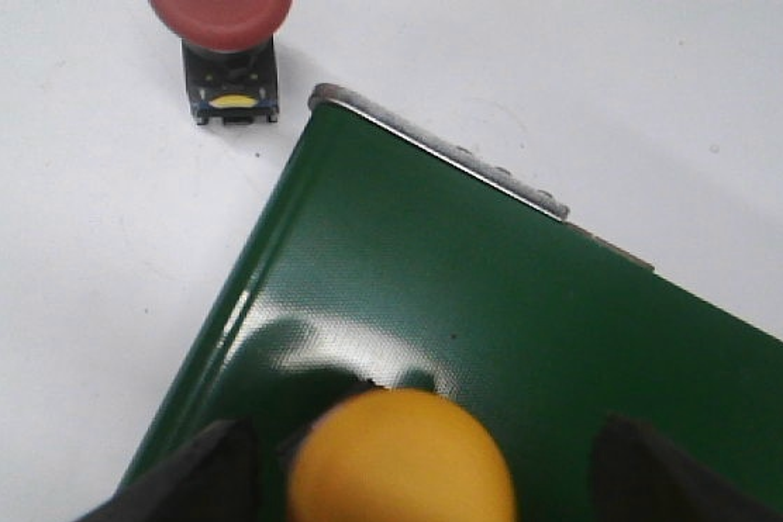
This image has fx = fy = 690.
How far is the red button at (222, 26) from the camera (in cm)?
18.0
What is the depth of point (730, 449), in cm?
21.2
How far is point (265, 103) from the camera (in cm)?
22.3
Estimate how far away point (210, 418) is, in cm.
18.0
